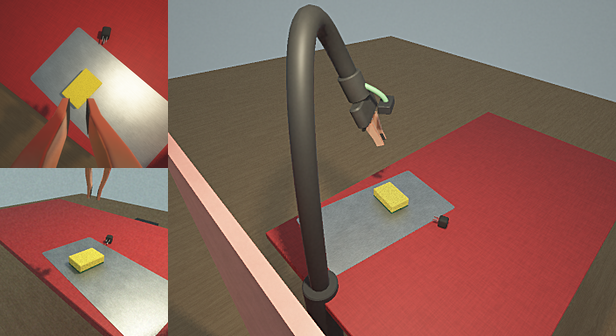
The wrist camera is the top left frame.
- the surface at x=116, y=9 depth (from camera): 15.0 in.
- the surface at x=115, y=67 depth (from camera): 14.1 in.
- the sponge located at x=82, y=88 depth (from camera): 12.9 in.
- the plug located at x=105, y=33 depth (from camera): 13.3 in.
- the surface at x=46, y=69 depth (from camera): 14.9 in.
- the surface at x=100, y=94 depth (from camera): 13.9 in.
